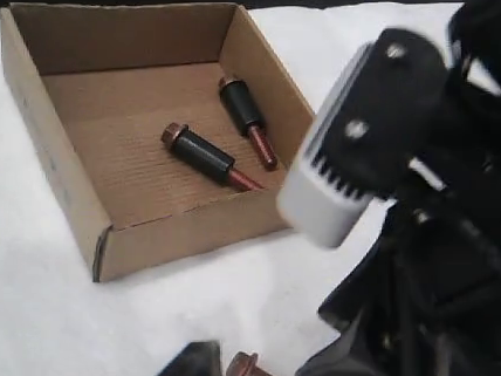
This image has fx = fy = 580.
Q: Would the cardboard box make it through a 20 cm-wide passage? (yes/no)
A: Yes.
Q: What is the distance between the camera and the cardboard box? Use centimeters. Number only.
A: 29.0
